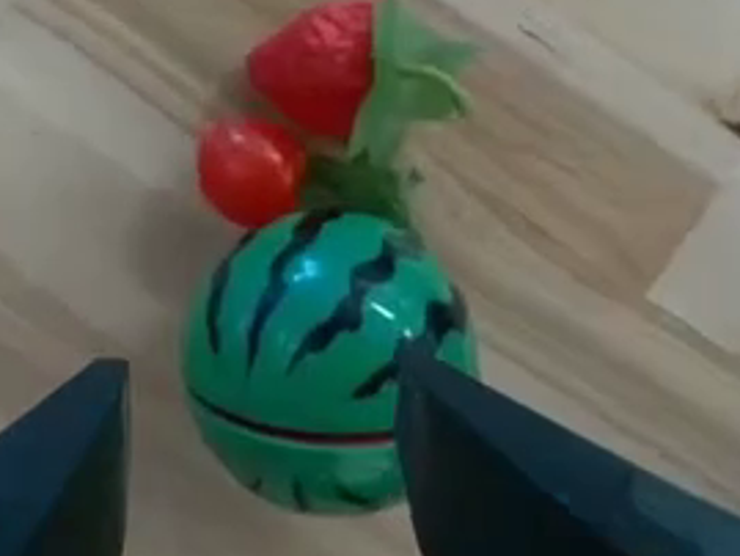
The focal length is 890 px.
Question: I want to know how far the strawberry @ (317, 61) is from the camera.
a. 12 centimetres b. 19 centimetres c. 31 centimetres
Answer: b

Question: camera to the striped green watermelon toy @ (325, 356) distance pls
a. 17 centimetres b. 4 centimetres c. 8 centimetres d. 35 centimetres
Answer: a

Question: At what distance from the camera does the point at (262, 94) appear?
a. 13 centimetres b. 21 centimetres
Answer: b

Question: Checking: how far is the striped green watermelon toy @ (325, 356) from the point at (708, 301)?
a. 12 centimetres b. 7 centimetres
Answer: a

Question: What distance is the point at (518, 535) from the camera at?
a. 37 centimetres b. 8 centimetres c. 17 centimetres d. 79 centimetres
Answer: b

